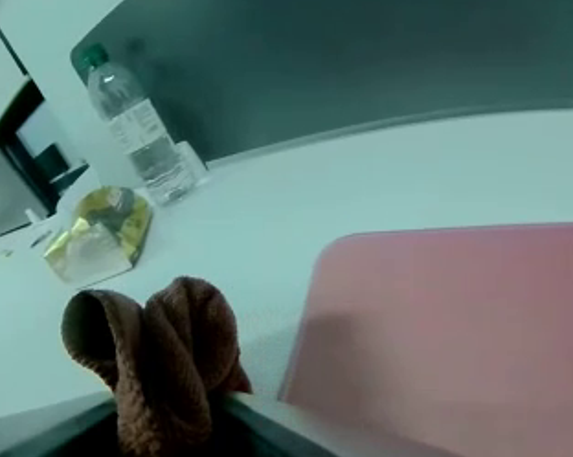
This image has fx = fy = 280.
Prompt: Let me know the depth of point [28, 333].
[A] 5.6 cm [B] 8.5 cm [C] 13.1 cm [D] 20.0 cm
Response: D

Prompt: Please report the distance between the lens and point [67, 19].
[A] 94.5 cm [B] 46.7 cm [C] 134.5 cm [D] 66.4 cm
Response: B

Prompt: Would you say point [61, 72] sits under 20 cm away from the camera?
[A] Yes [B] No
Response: B

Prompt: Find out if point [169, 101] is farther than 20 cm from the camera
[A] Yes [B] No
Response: A

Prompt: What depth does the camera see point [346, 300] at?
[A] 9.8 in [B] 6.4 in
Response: B

